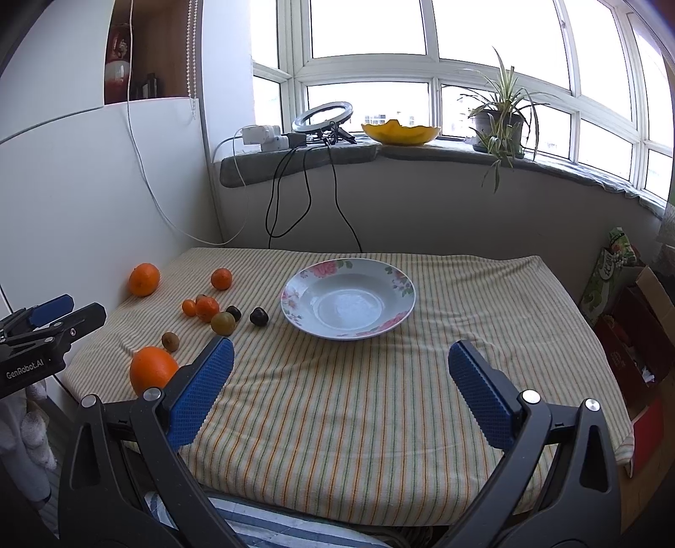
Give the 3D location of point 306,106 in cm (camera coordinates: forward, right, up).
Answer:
(116.4, -16.9, 83.0)

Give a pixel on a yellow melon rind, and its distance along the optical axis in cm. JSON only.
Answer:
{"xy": [401, 133], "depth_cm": 49.9}

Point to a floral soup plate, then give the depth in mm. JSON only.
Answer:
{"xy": [348, 304], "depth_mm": 359}

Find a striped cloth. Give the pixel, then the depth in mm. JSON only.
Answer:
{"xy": [380, 401], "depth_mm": 226}

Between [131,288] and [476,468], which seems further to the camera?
[131,288]

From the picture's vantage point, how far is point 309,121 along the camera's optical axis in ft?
3.177

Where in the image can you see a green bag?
(610, 270)

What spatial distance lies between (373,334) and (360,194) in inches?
15.53

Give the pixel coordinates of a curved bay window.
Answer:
[422, 55]

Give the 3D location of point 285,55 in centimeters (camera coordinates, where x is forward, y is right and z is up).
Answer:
(98.5, -27.3, 107.7)

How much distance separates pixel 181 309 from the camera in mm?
369

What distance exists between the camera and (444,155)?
0.503 metres

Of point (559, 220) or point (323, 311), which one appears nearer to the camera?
point (323, 311)

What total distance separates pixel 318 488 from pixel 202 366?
162 mm

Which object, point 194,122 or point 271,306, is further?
point 194,122

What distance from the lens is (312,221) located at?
63.2 centimetres

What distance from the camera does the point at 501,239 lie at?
1.838 feet

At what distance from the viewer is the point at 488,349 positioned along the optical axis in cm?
25.9

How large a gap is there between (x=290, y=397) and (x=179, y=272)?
0.395 meters

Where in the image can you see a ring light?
(325,116)

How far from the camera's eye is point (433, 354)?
0.879 feet

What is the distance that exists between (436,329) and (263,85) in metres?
1.187

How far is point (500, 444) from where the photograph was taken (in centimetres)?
5.4
